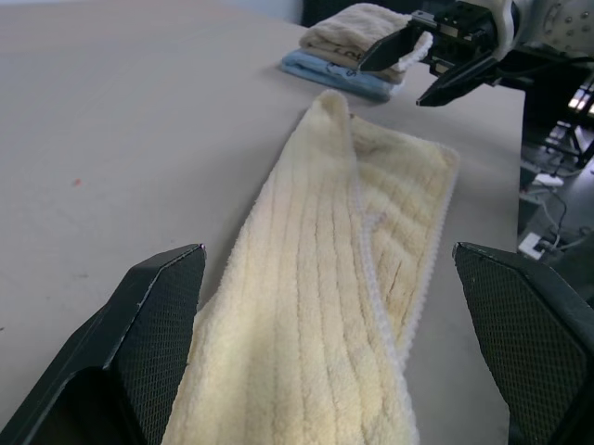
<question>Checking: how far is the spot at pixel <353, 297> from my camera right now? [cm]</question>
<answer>21.2cm.</answer>
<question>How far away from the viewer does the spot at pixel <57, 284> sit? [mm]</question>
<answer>202mm.</answer>
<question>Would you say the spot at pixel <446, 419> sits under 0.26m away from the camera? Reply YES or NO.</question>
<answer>YES.</answer>
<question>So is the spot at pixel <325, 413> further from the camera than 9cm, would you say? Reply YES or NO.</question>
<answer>YES.</answer>
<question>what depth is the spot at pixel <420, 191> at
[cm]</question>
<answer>32.6cm.</answer>
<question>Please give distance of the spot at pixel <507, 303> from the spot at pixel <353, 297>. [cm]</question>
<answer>13.9cm.</answer>
